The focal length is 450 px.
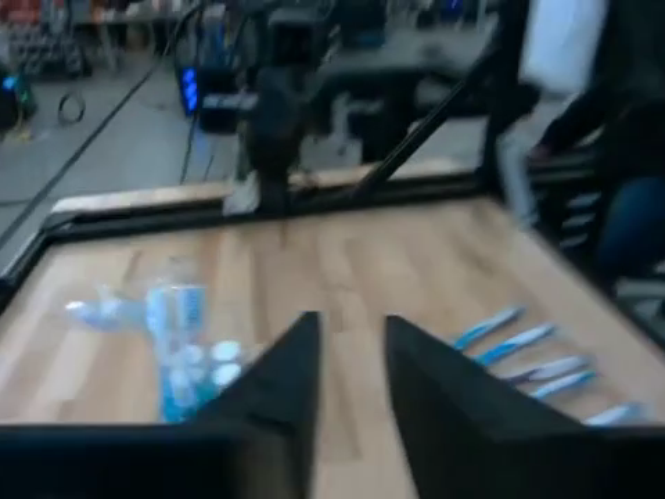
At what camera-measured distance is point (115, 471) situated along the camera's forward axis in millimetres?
35

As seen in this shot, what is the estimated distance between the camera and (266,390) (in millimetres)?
68

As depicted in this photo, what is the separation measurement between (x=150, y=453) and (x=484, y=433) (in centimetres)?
4.2

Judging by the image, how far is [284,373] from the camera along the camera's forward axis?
74mm

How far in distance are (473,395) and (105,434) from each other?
5.2cm

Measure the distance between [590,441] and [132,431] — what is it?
39mm

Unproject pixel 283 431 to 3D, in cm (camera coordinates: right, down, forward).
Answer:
(-0.7, 2.4, 5.8)

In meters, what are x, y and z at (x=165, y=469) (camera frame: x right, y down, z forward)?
(-0.014, 0.018, 0.035)

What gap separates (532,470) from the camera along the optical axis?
0.158 ft

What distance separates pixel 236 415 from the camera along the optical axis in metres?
0.060

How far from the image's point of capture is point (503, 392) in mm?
68

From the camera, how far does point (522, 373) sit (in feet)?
1.615

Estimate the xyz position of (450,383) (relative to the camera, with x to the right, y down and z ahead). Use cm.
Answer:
(1.9, 2.1, 7.1)

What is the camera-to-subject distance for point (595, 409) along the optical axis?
17.65 inches

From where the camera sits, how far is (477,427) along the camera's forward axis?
2.36 inches
